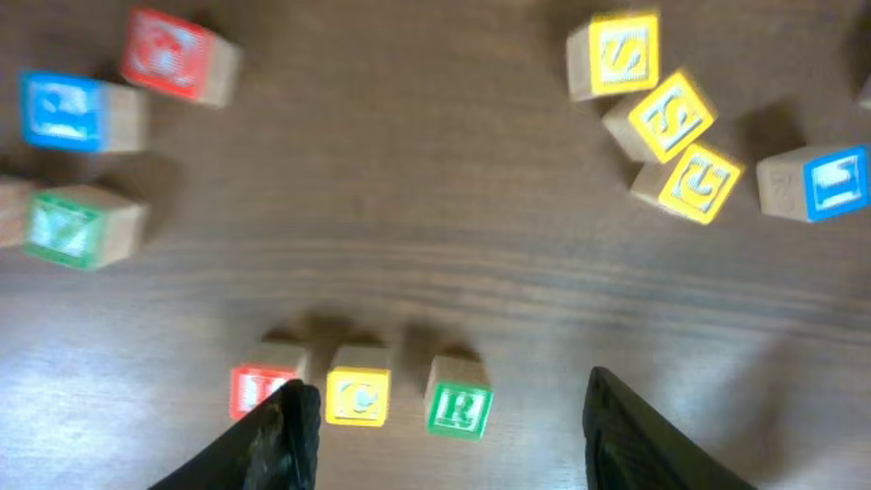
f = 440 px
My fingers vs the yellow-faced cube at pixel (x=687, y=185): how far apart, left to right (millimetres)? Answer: My estimate is 122 millimetres to the right.
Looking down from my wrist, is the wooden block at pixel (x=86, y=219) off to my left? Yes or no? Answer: Yes
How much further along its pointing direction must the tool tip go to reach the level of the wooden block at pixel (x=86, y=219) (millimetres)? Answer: Something like 116 millimetres.
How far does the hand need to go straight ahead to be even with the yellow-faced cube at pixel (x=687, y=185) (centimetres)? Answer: It's 13.3 centimetres.
